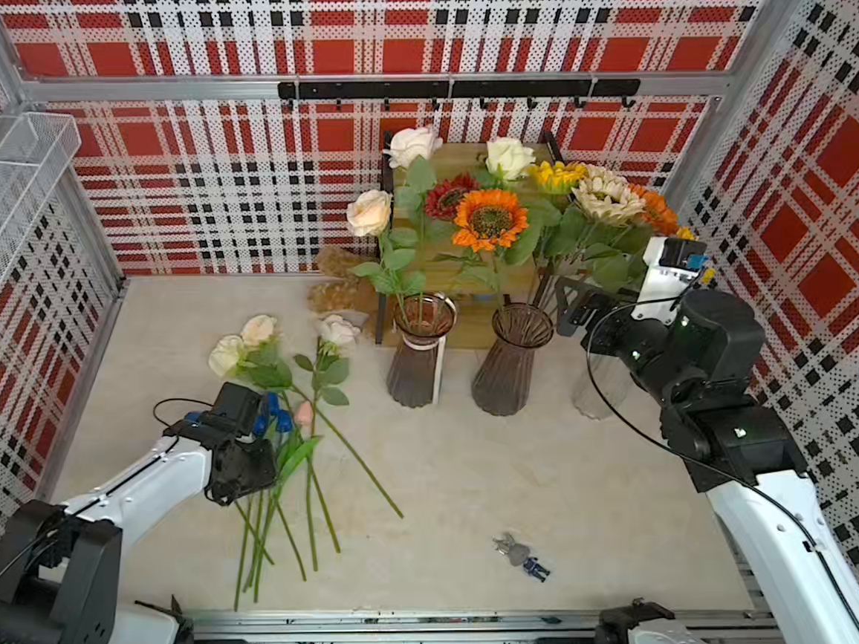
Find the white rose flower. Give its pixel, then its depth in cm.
(509, 158), 80.1 cm
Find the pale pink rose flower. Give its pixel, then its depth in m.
(414, 148), 0.796 m
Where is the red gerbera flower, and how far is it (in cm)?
(441, 197), 79.2 cm
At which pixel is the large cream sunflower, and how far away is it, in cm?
(603, 192), 75.4 cm
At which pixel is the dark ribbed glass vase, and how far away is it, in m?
(504, 376), 0.935 m
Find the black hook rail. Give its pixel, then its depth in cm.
(327, 90), 90.2 cm
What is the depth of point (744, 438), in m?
0.465
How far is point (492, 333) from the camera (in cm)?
87.8
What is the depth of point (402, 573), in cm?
83.9
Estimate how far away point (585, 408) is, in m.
1.007
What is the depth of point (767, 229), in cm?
87.9
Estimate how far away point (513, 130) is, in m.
1.013
